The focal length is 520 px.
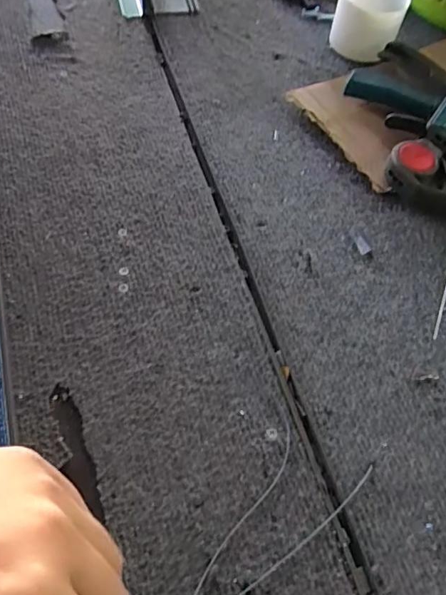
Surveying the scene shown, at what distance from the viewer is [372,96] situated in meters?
0.483

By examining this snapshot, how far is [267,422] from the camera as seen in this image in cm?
32.5

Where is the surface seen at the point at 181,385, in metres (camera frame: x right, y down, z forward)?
(-0.027, 0.057, 0.336)

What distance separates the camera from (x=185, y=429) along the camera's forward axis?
32.0 cm

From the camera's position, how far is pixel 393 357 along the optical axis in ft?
1.173

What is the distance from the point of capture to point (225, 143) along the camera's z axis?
1.490 feet

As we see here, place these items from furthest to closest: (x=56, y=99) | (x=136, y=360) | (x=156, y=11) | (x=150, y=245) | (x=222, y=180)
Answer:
(x=156, y=11)
(x=56, y=99)
(x=222, y=180)
(x=150, y=245)
(x=136, y=360)

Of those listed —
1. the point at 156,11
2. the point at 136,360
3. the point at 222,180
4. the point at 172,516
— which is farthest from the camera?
the point at 156,11

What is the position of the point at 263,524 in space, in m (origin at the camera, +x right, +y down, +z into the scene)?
(0.023, 0.128, 0.295)

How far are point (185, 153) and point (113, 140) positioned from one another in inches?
2.55

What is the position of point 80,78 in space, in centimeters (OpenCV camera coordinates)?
(-13.5, -20.8, 49.2)

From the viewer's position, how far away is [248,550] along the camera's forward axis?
287 mm

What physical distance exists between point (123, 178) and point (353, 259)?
0.196 meters

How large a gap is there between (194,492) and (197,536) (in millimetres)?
23

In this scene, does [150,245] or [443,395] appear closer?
[443,395]

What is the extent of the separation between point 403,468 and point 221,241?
19.8 centimetres

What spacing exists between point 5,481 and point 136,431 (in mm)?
143

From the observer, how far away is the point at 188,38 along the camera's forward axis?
21.21 inches

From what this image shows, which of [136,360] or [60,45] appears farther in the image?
[60,45]

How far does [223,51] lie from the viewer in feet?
1.733

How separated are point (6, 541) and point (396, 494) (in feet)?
0.754

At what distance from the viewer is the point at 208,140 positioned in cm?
45.8

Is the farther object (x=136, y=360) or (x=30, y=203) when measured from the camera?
(x=30, y=203)
